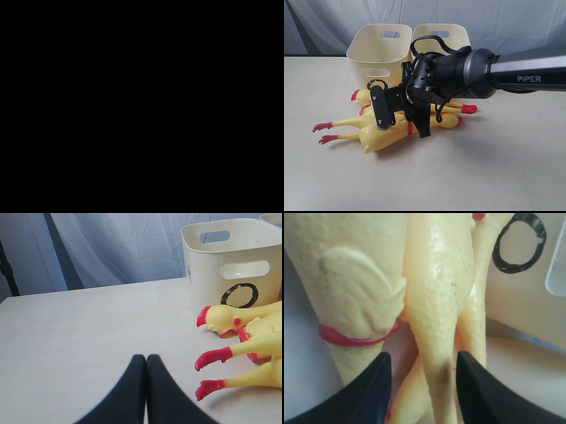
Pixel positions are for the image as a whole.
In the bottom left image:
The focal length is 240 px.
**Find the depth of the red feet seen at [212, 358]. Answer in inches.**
approx. 11.4 in

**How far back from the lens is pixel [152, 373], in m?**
approx. 0.096 m

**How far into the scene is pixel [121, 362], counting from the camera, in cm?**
approx. 41.3 cm

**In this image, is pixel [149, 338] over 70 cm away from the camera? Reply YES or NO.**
NO

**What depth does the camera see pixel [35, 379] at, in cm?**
approx. 40.9 cm

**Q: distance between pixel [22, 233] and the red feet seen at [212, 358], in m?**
approx. 0.967 m

